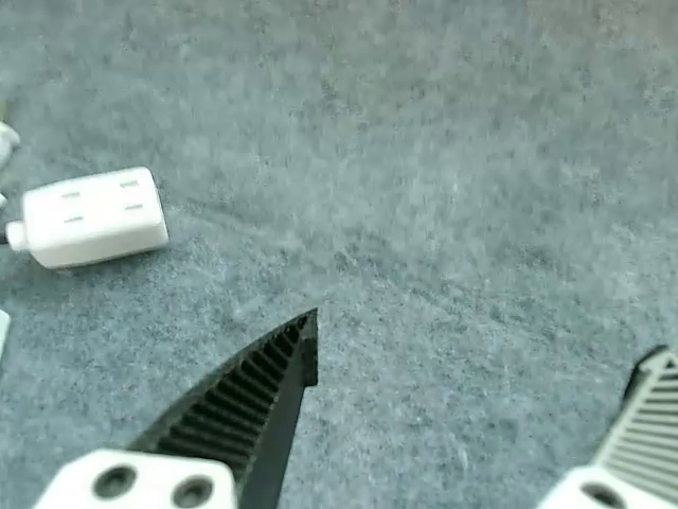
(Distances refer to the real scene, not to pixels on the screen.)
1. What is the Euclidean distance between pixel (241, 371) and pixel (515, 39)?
23.8 centimeters.
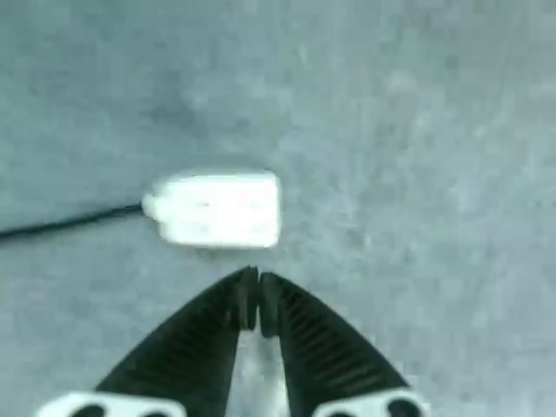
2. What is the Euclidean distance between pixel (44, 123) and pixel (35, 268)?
7.8 centimeters.
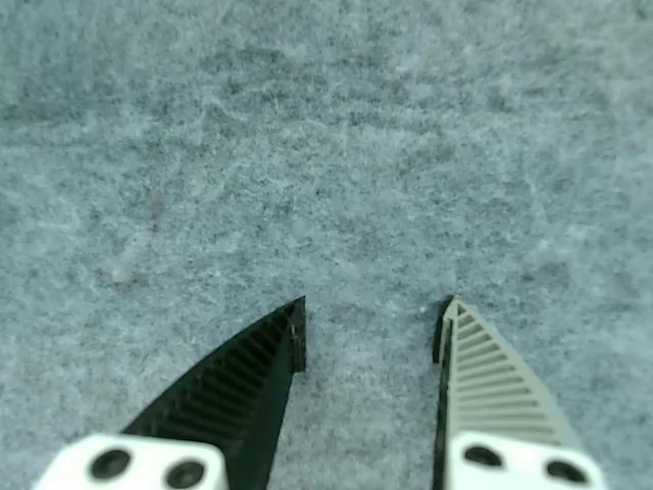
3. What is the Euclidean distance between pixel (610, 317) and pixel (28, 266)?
15.5 centimeters.
